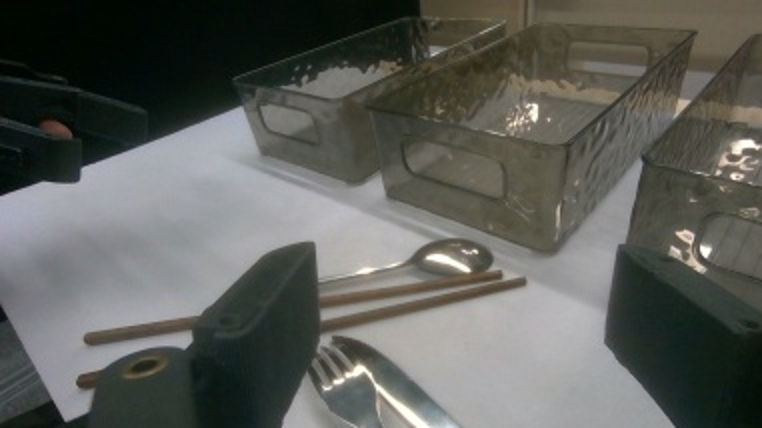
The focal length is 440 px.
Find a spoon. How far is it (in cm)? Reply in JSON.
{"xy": [449, 257], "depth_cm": 28.6}
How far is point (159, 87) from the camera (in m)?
0.60
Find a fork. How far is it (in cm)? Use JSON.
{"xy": [343, 383], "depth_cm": 20.1}
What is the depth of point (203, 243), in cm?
33.4
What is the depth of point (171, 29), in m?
0.58
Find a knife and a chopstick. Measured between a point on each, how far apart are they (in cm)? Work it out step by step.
Knife: at (417, 407), depth ~ 20.1 cm
Chopstick: at (111, 335), depth ~ 26.2 cm
Gap across the image ~ 18.8 cm
Depth gap = 26.2 - 20.1 = 6.1 cm
Total distance = sqrt(gap across the image**2 + depth gap**2) = sqrt(18.8**2 + 6.1**2) = 19.8 cm
